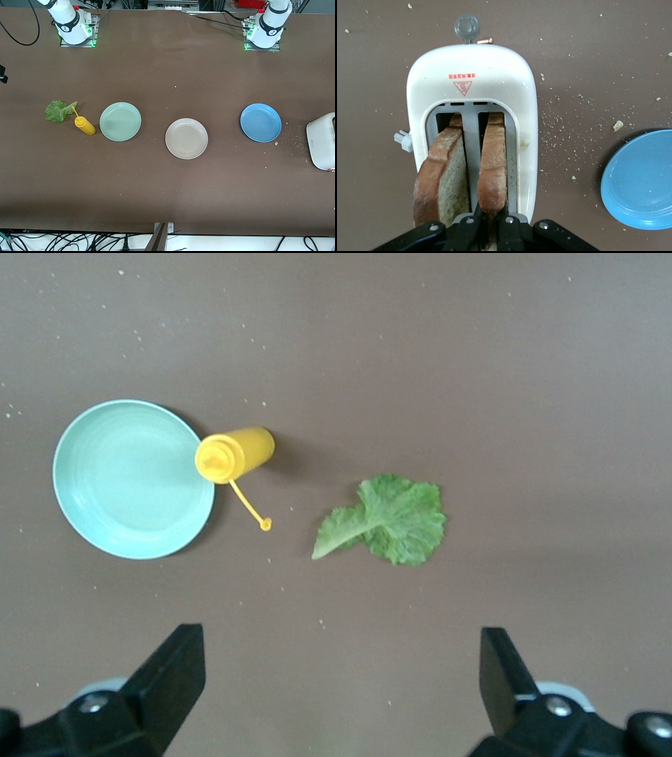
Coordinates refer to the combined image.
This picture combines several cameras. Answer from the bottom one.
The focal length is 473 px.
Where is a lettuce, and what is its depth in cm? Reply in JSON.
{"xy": [389, 520], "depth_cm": 58.2}
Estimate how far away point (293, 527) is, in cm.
60.7
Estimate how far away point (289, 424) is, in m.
0.58
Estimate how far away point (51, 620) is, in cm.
63.0
